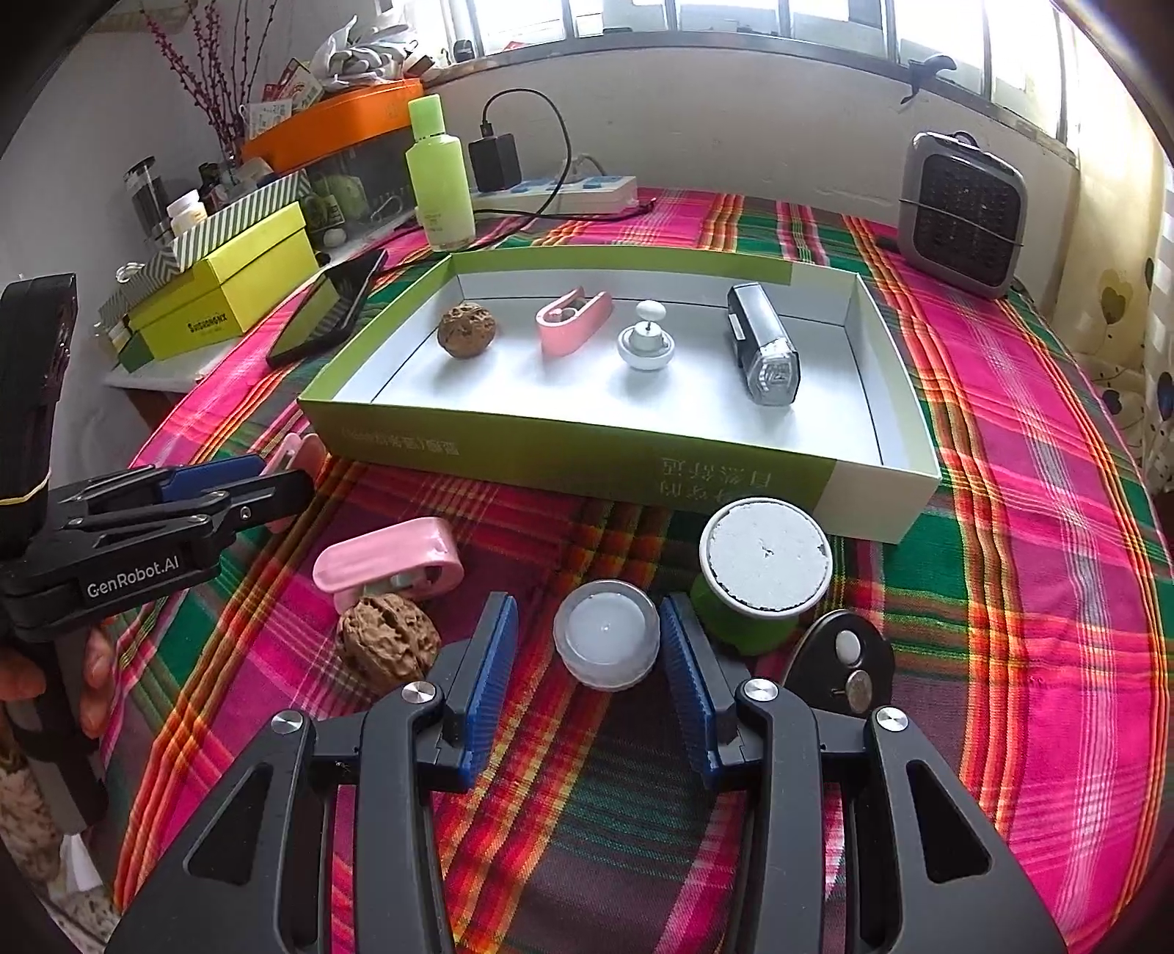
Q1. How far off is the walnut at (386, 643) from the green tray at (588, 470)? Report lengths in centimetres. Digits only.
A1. 8.0

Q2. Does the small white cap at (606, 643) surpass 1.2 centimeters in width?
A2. Yes.

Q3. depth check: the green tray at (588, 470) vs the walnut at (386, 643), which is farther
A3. green tray

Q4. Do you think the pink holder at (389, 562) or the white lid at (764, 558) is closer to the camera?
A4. white lid

